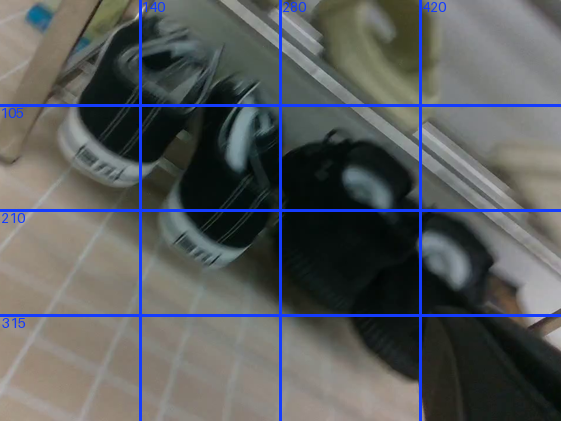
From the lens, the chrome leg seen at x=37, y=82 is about 37.1 centimeters away.
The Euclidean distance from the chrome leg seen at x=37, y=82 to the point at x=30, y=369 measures 19.8 centimeters.
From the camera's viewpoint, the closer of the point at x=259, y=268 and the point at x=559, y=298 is the point at x=259, y=268.
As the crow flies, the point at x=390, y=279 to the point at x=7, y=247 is 28.6 centimeters.
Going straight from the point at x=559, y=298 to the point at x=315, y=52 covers 56.4 centimeters.
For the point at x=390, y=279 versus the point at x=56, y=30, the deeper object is the point at x=390, y=279.
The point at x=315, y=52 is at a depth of 38.6 centimeters.
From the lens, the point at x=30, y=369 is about 31.0 centimeters away.
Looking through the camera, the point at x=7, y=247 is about 35.6 centimeters away.
